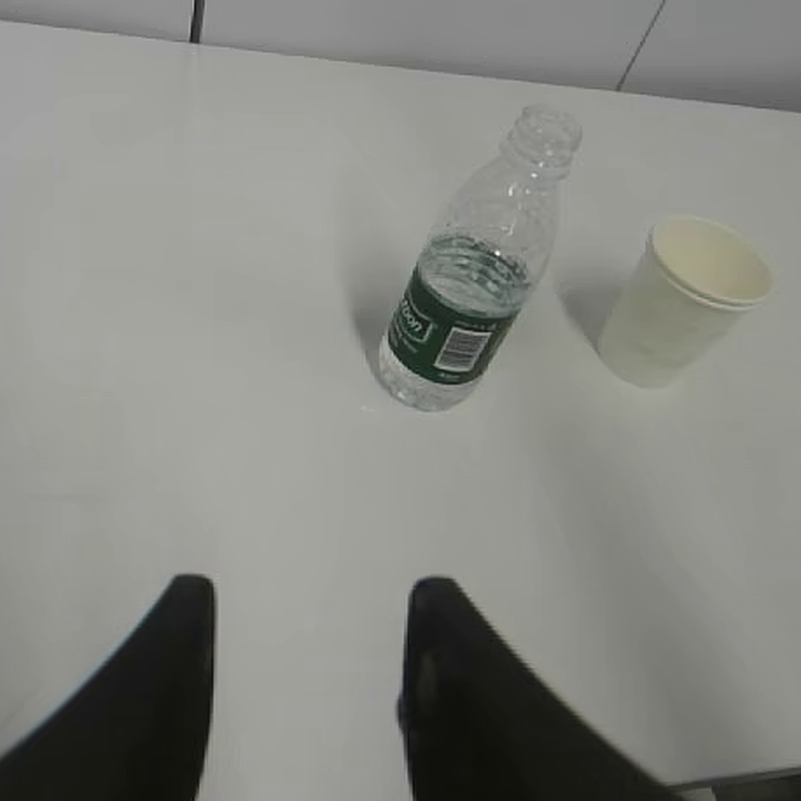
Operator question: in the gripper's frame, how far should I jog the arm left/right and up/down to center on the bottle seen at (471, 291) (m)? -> Right by 0.074 metres; down by 0.028 metres
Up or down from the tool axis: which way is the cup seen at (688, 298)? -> Down
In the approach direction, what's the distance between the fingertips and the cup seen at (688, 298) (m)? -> 0.346 metres
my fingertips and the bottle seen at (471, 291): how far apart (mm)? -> 302 millimetres
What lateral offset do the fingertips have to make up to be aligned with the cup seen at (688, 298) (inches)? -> Right by 7.8 inches
